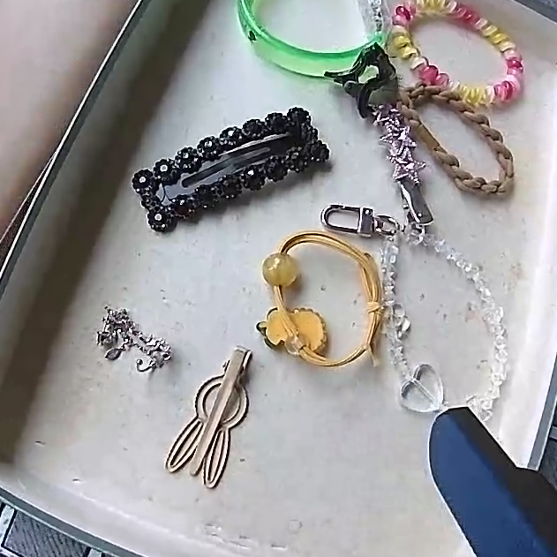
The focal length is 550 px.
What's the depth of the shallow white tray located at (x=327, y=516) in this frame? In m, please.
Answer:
0.192
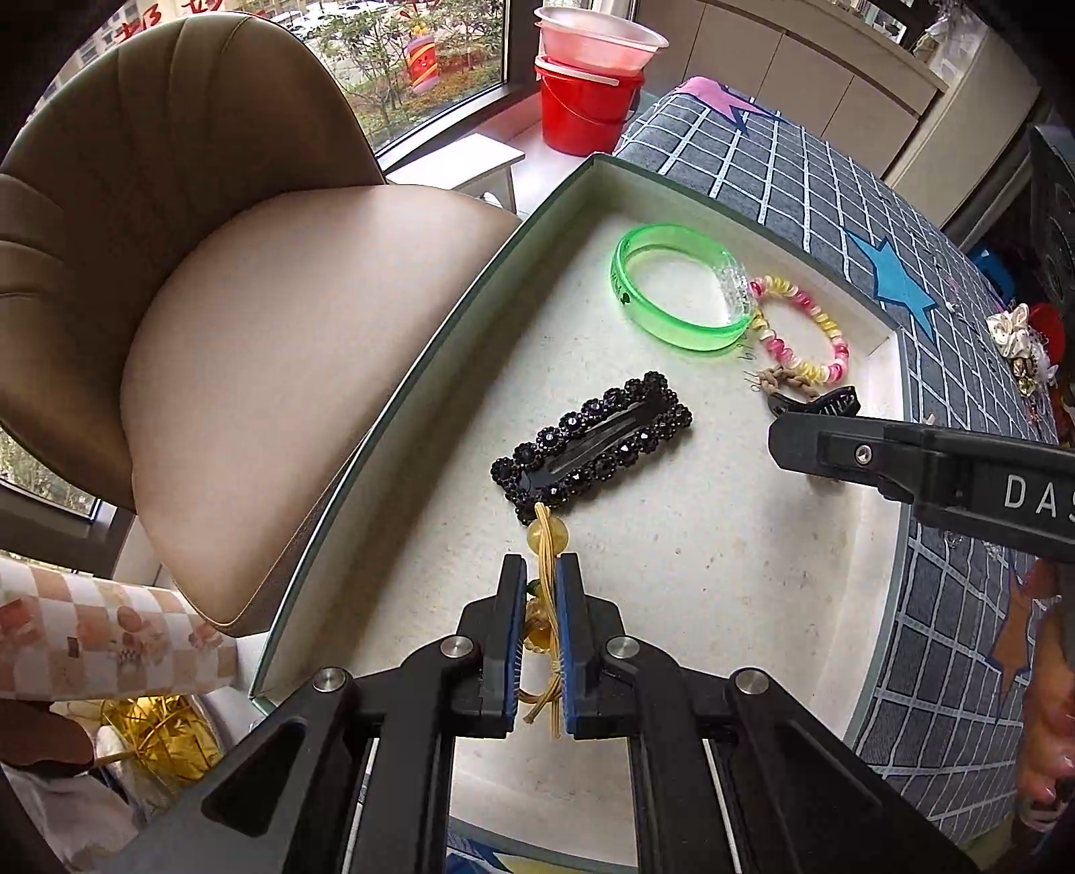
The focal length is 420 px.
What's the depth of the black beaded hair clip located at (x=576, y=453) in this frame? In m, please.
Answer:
0.153
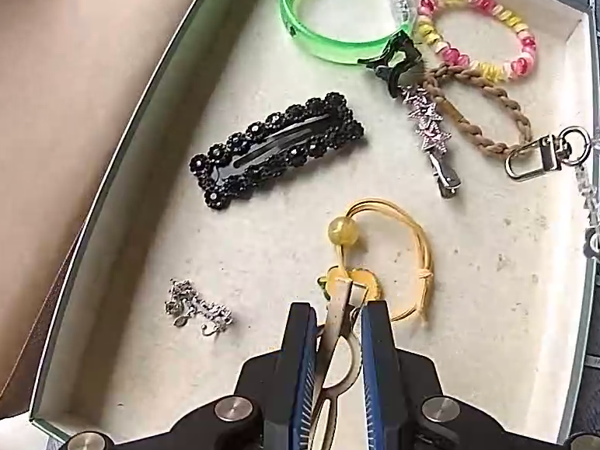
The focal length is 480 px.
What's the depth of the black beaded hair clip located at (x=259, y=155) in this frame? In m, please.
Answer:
0.217
